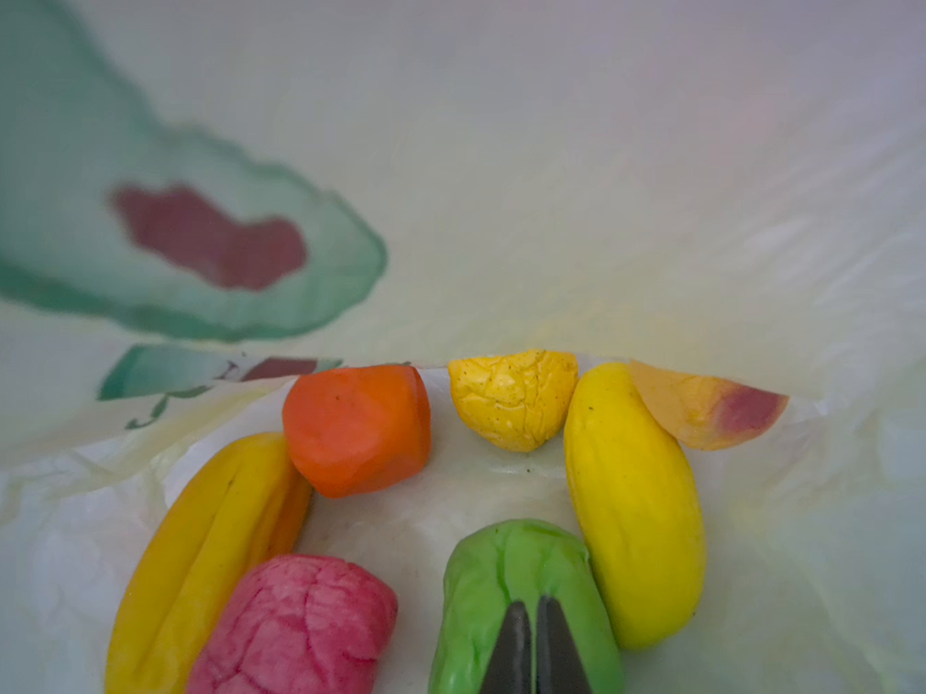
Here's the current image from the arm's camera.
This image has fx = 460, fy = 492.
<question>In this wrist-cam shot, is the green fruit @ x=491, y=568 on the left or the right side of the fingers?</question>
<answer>left</answer>
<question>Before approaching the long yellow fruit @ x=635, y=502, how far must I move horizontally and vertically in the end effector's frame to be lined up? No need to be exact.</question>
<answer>2 in to the right and 2 in down</answer>
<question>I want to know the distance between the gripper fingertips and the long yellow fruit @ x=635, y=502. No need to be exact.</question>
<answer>4 in</answer>
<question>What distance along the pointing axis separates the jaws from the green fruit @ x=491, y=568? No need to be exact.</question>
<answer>2 in</answer>
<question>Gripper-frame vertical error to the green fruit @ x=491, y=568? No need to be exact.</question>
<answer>2 in down</answer>
